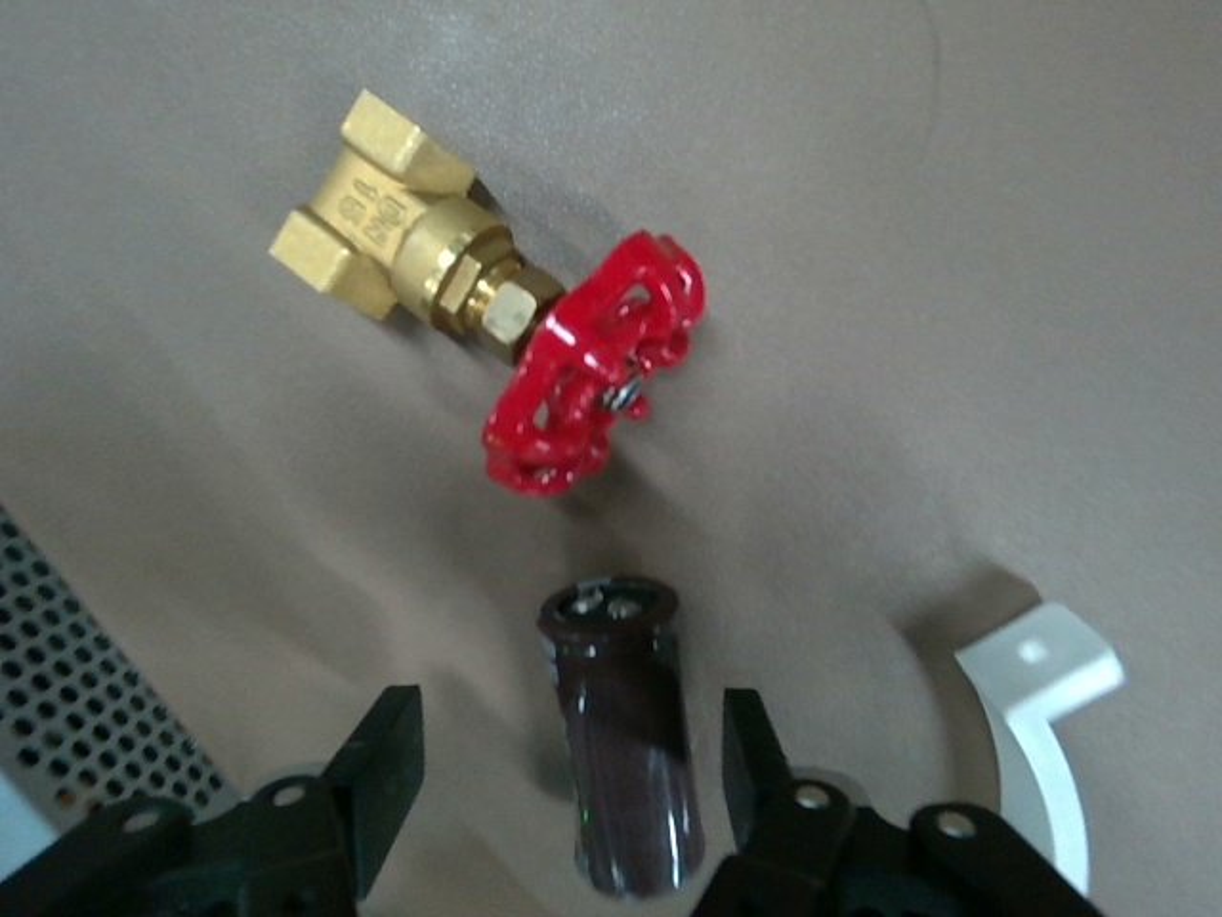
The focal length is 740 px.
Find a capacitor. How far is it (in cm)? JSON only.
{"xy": [621, 755], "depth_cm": 14.1}
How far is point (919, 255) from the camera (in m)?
0.153
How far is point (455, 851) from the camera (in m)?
0.184
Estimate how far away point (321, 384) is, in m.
0.158
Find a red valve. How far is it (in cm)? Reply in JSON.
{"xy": [592, 381], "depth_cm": 11.4}
